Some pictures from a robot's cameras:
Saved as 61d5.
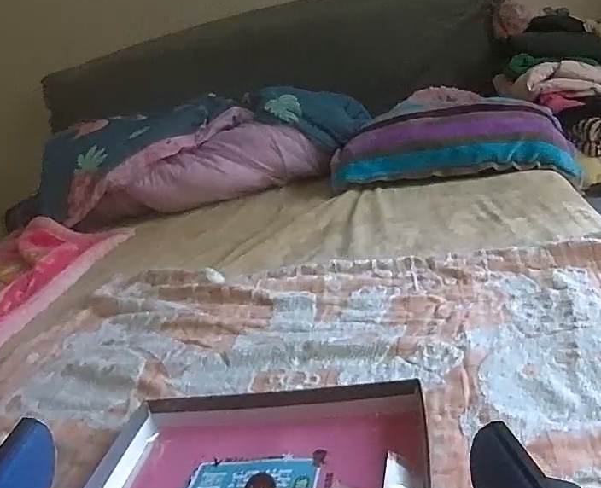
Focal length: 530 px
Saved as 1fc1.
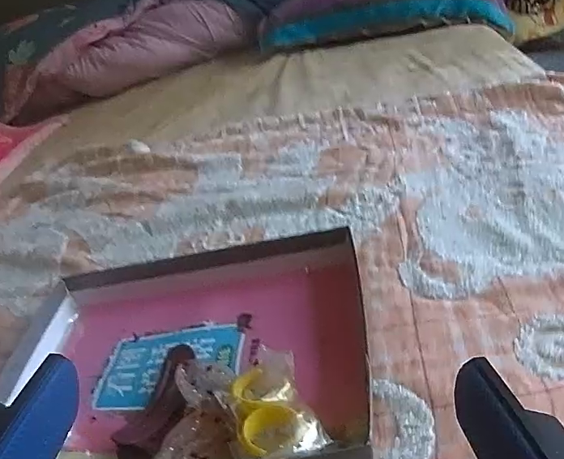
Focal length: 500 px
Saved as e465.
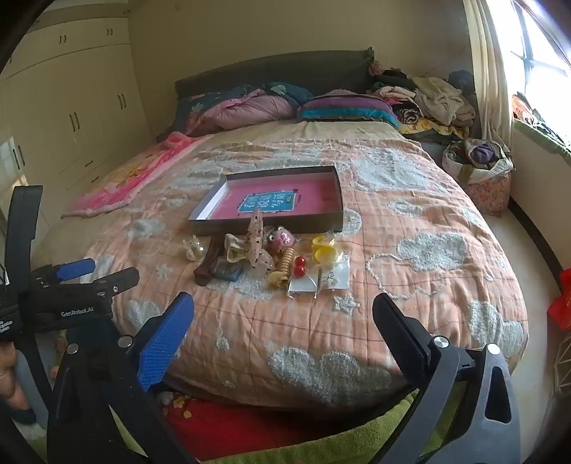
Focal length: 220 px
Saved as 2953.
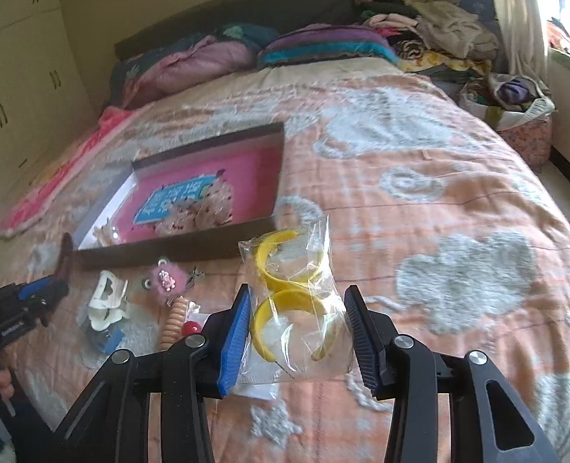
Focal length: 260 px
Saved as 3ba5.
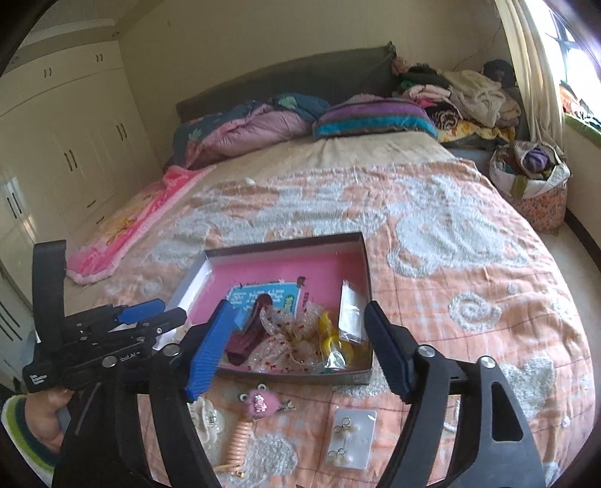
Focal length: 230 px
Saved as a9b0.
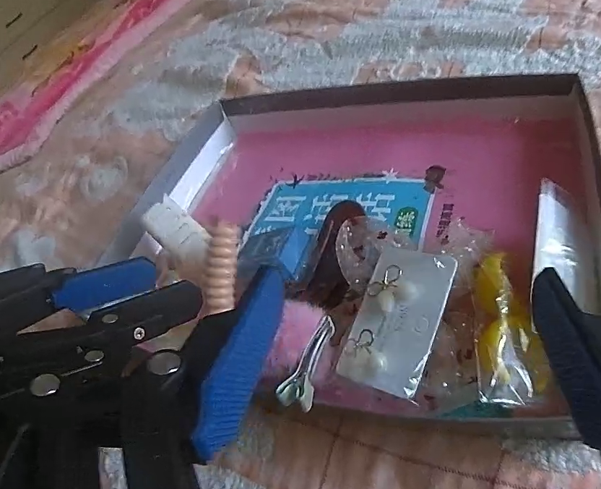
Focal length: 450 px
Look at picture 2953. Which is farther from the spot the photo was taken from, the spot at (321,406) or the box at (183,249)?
The box at (183,249) is further away.

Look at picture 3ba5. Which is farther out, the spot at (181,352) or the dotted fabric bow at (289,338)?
The farther one is the dotted fabric bow at (289,338).

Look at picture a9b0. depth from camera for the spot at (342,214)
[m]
0.26 metres, roughly.

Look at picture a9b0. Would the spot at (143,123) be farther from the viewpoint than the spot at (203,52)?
No.

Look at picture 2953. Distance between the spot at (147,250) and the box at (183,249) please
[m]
Straight line: 0.04 metres.

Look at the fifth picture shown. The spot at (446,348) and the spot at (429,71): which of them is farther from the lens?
That's the spot at (429,71).

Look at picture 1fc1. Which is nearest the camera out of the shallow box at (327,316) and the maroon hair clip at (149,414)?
It looks like the maroon hair clip is nearer.

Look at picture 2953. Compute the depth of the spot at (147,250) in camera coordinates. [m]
Estimated at 0.23 metres.

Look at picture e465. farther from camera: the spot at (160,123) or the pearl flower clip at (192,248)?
The more distant is the spot at (160,123).

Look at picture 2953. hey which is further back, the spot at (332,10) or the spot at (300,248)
My answer is the spot at (332,10).

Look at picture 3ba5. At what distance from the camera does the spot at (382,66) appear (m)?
About 1.36 metres.

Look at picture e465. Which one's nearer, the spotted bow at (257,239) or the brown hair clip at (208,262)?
the spotted bow

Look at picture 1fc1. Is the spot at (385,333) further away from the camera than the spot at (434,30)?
No.

